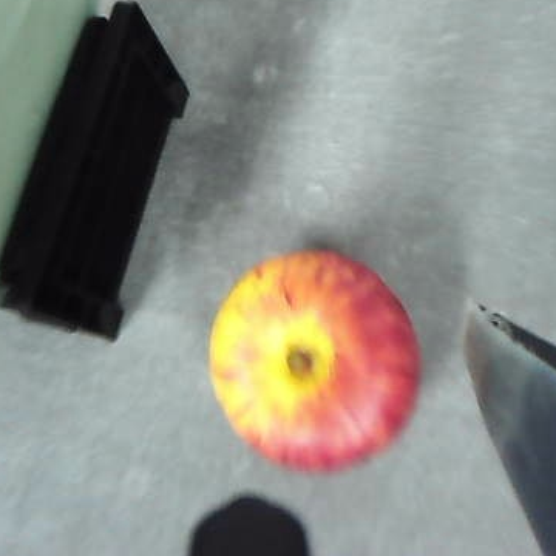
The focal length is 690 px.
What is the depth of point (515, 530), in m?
0.247
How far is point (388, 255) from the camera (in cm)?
28.6
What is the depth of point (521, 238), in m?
0.278
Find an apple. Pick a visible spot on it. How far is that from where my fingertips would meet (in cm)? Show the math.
Where the fingertips would meet: at (240, 319), depth ≈ 13.4 cm
Apple: at (312, 352), depth ≈ 22.0 cm
Ahead = object depth - fingertip depth = 22.0 - 13.4 = 8.6 cm
Right of the fingertips ≈ 2.3 cm
Down from the fingertips ≈ 2.7 cm
Straight-line distance = √(ahead² + right² + down²) = √(8.6² + 2.3² + 2.7²) = 9.3 cm
